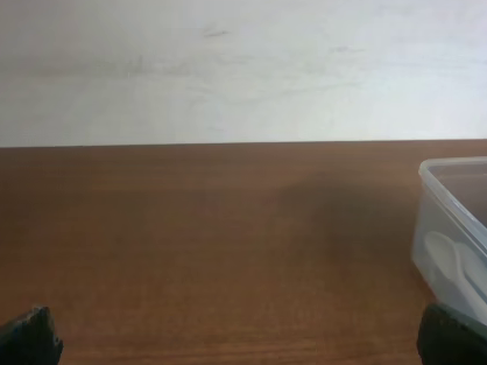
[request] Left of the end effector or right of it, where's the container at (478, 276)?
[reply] For the container at (478, 276), it's right.
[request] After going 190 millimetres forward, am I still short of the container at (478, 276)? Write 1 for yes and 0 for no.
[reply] 0
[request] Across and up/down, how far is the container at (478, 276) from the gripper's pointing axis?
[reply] It's 167 millimetres to the right and 99 millimetres down in the gripper's frame.
